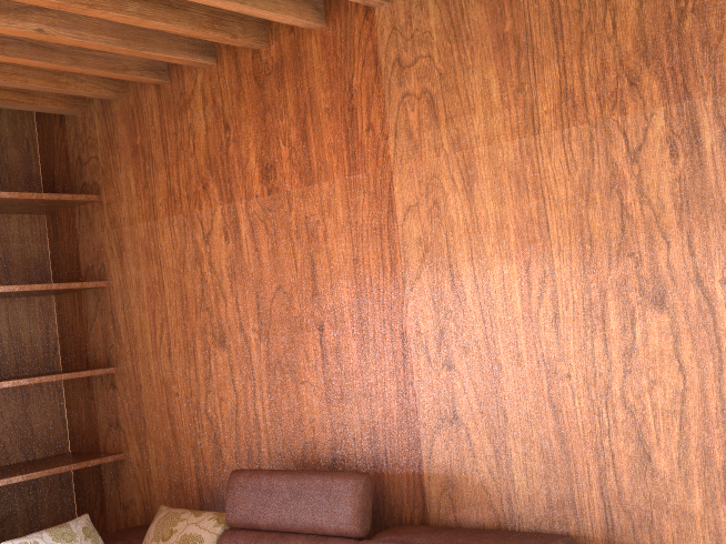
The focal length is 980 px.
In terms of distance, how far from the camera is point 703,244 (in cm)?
269

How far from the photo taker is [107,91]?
161 inches

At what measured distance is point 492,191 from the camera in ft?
10.1

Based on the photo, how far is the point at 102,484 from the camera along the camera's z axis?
14.3 feet

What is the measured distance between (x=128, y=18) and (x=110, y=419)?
74.8 inches

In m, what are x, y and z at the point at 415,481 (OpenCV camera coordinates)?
(0.18, 0.71, 3.30)

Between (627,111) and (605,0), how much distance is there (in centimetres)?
32

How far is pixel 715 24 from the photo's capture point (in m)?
2.66

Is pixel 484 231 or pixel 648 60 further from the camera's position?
pixel 484 231

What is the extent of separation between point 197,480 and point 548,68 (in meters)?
2.16

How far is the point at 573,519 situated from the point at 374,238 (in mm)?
1129

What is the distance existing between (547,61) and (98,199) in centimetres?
219

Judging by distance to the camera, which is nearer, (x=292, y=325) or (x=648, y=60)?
(x=648, y=60)

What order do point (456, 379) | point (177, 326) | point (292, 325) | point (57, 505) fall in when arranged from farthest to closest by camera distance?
point (57, 505) > point (177, 326) > point (292, 325) > point (456, 379)

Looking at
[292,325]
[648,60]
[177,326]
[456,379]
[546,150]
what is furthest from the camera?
[177,326]

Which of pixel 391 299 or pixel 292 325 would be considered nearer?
pixel 391 299

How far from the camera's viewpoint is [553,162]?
2960mm

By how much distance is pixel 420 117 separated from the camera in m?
3.25

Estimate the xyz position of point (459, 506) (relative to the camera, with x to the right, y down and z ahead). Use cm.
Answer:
(31, 77, 320)

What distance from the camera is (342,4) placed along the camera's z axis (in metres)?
3.44

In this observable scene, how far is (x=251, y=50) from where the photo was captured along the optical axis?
3710 mm

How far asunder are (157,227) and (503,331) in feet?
5.49

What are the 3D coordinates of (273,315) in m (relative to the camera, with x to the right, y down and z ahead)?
(-0.34, 0.17, 3.68)
